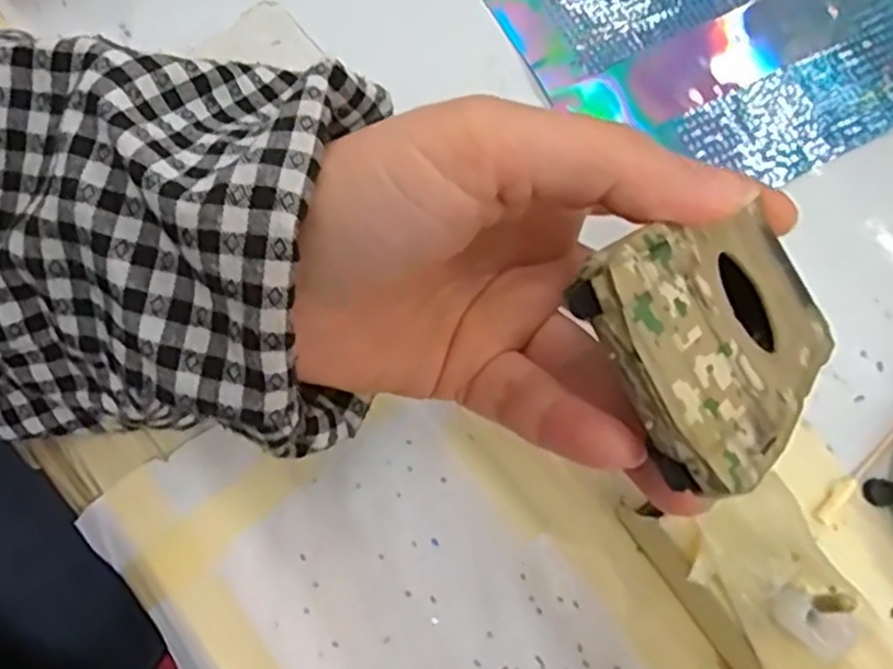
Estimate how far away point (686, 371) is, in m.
0.157
